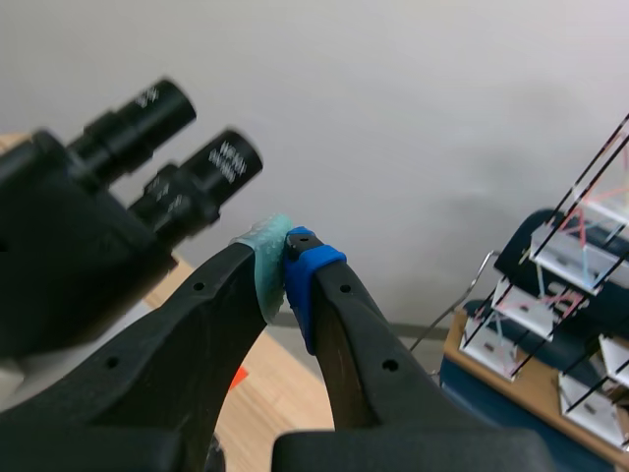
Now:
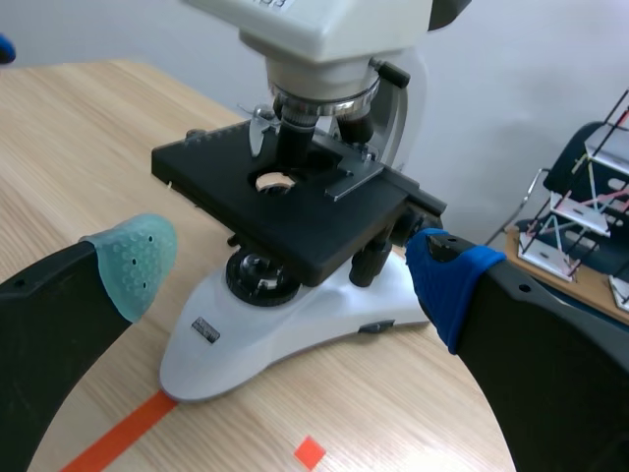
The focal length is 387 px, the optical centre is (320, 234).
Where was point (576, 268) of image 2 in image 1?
[521, 366]
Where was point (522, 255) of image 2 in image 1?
[464, 347]
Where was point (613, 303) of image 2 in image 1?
[557, 409]
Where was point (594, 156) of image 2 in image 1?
[535, 256]
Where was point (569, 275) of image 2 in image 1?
[512, 374]
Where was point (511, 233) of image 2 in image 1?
[459, 316]
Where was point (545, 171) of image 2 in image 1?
[495, 255]
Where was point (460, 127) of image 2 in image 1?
[412, 198]
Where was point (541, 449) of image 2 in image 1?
on the gripper
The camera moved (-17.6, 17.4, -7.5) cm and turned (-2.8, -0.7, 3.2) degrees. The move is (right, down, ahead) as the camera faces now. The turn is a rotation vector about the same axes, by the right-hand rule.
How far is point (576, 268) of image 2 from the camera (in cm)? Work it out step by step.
In image 1: (521, 366)
Lens distortion: small
With the camera's turn undone = (521, 366) rotated by (2.8, 0.7, -3.2) degrees = (531, 335)
Parallax in y = 335 - 268 = 67 px
Pixels from centre = 335 - 234 = 101 px
Depth = (focal length * move down - pixels from centre * move ahead) / parallax = (387 * 17.4 - 101 * (-7.5)) / 67 = (6733.8 - (-757.5)) / 67 = 7491.3 / 67 = 111.8 cm
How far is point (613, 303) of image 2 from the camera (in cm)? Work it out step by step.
In image 1: (557, 409)
Lens distortion: small
With the camera's turn undone = (557, 409) rotated by (2.8, 0.7, -3.2) degrees = (568, 375)
Parallax in y = 375 - 303 = 72 px
Pixels from centre = 375 - 234 = 141 px
Depth = (focal length * move down - pixels from centre * move ahead) / parallax = (387 * 17.4 - 141 * (-7.5)) / 72 = (6733.8 - (-1057.5)) / 72 = 7791.3 / 72 = 108.2 cm
